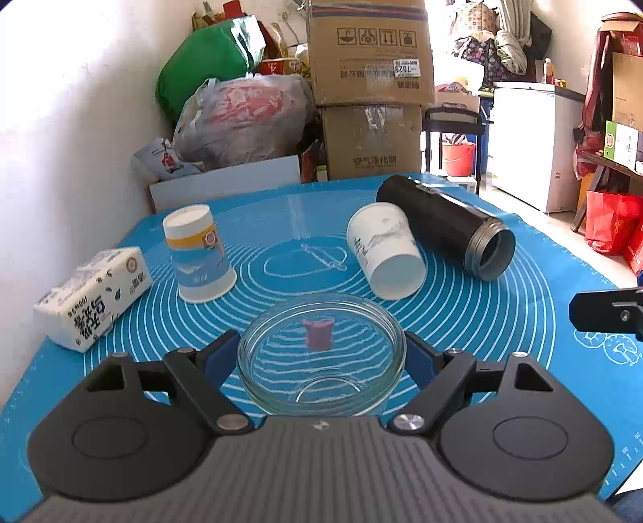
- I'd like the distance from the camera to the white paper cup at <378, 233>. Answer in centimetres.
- 25.8 centimetres
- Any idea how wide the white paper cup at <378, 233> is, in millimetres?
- 52 millimetres
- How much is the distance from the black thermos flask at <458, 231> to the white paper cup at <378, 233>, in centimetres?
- 7.9 centimetres
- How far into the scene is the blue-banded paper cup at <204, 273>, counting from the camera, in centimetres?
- 27.6 centimetres
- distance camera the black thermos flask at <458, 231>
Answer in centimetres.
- 26.1 centimetres
